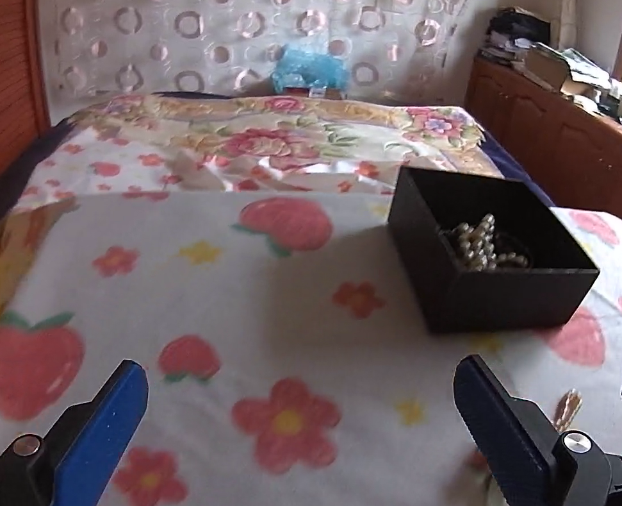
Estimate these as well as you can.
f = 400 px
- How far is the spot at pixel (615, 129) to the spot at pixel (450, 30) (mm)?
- 1110 mm
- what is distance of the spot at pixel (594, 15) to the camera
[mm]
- 1404 mm
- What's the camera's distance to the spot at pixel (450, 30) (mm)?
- 1855 mm
